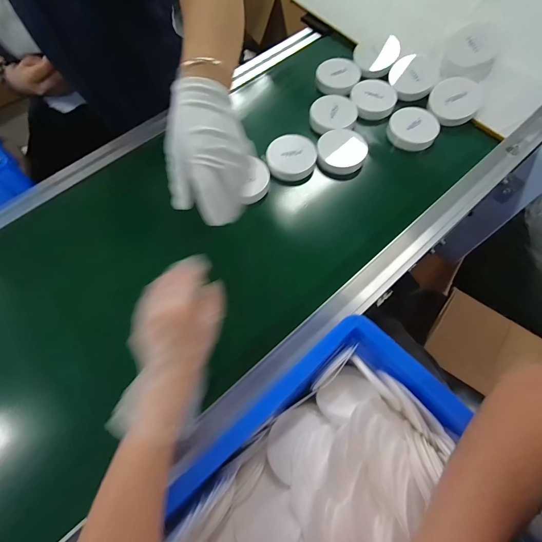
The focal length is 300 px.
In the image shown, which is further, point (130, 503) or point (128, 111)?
point (128, 111)

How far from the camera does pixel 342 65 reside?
1.840 feet

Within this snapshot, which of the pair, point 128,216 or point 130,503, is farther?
point 128,216

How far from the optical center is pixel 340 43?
1.965 feet

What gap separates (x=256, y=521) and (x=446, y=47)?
2.526 feet

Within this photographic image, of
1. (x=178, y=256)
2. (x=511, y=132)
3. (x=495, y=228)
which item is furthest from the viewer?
(x=178, y=256)

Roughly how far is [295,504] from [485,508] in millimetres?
172

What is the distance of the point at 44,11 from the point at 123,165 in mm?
340

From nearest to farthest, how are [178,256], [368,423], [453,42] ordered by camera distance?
[368,423] → [453,42] → [178,256]

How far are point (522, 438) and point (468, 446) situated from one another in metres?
0.04

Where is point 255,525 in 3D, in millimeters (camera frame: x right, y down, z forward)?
(-16, 266, 317)

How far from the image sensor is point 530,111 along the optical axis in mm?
488

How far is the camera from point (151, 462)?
0.25 m

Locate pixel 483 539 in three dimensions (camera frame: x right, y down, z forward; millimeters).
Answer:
(157, 198, 225)

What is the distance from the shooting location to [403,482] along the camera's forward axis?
28.7 cm

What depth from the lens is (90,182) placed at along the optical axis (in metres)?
0.72

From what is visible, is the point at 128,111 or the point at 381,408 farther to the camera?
the point at 128,111

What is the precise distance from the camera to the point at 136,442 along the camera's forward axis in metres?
0.26

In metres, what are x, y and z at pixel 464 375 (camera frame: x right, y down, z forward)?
(0.532, 0.289, 0.839)

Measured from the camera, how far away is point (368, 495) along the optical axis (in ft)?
0.95

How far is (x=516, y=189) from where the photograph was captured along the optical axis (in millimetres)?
548

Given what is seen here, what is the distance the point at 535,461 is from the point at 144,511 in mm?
304

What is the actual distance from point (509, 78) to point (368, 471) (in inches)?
24.86
